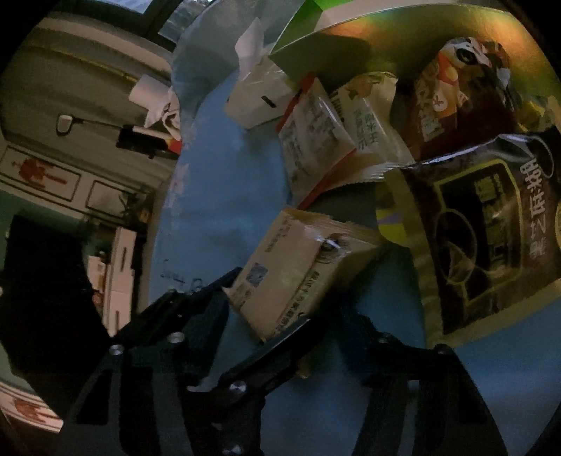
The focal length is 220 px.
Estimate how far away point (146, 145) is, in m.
1.001
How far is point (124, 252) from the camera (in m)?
1.597
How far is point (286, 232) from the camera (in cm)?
12.4
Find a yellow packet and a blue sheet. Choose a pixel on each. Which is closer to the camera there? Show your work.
Yellow packet: pixel (308, 252), depth ≈ 10.9 cm
Blue sheet: pixel (228, 190), depth ≈ 22.8 cm
Compare the depths: 10.9 < 22.8
Closer: yellow packet
